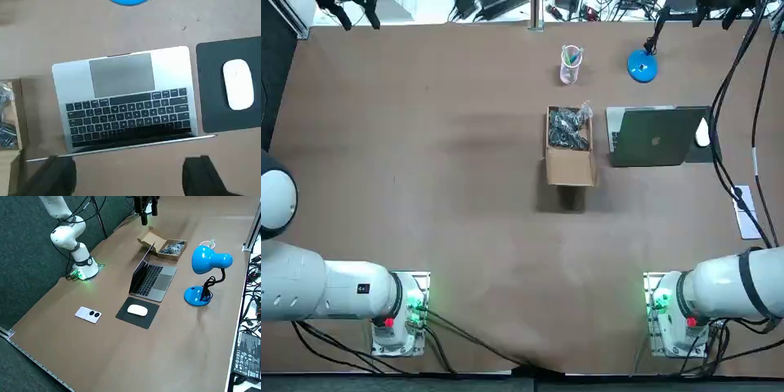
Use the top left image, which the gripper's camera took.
Measured across, the white mouse at 237,84 comes to two inches.
The span of the white mouse at 237,84 along its longest direction is four inches.
In the real scene, the white mouse at 237,84 and the silver laptop at 125,100 are separated by ten inches, point to point.
